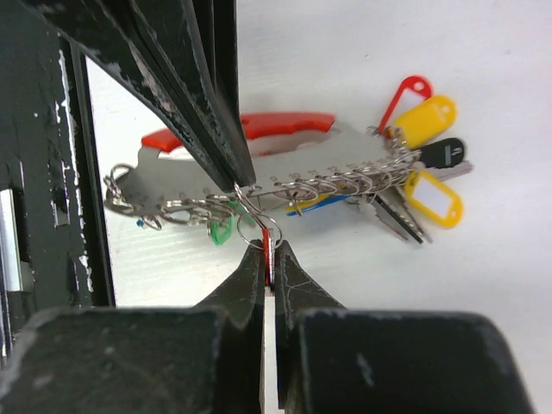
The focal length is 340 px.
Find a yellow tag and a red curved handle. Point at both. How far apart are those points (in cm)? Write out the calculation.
Yellow tag: pixel (423, 122), depth ≈ 20.0 cm
Red curved handle: pixel (261, 124), depth ≈ 20.4 cm
Offset in the image plane ≈ 9.6 cm
Depth offset = 20.4 − 20.0 = 0.4 cm
Total distance = √(offset in the image plane² + depth offset²) = √(9.6² + 0.4²) = 9.6 cm
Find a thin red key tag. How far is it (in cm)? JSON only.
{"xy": [415, 84], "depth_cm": 21.7}
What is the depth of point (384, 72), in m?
0.219
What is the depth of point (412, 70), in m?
0.218
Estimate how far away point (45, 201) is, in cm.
22.5
